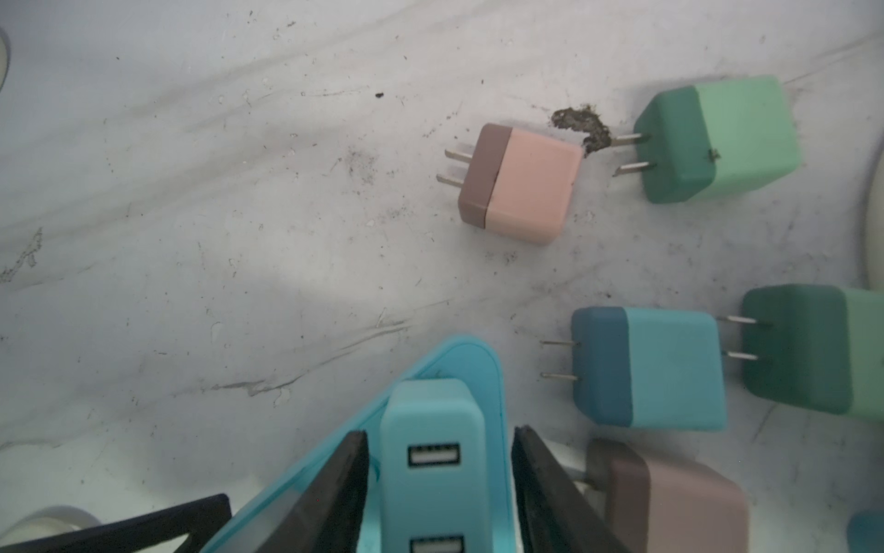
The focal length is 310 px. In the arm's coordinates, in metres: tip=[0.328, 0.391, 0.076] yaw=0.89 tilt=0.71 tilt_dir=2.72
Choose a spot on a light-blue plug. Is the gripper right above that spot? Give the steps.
Light-blue plug: at (430, 420)
Where the gripper would land: (433, 445)
Gap right in the image ~ 0.005 m
Gap up in the image ~ 0.012 m
Image right, in the arm's axes = (cos(yaw), sin(yaw)) = (cos(0.89), sin(0.89)) = (0.629, 0.777)
Image up, in the arm's axes = (-sin(yaw), cos(yaw)) = (-0.777, 0.629)
Move = gap right * image right + gap up * image up = 0.005 * (0.629, 0.777) + 0.012 * (-0.777, 0.629) = (-0.006, 0.011) m
Target = tip + move = (0.328, 0.391) + (-0.006, 0.011) = (0.322, 0.402) m
Distance to move = sqrt((-0.006)**2 + 0.011**2) = 0.013 m
Lined up (within 0.02 m)? 0.013 < 0.02, so yes
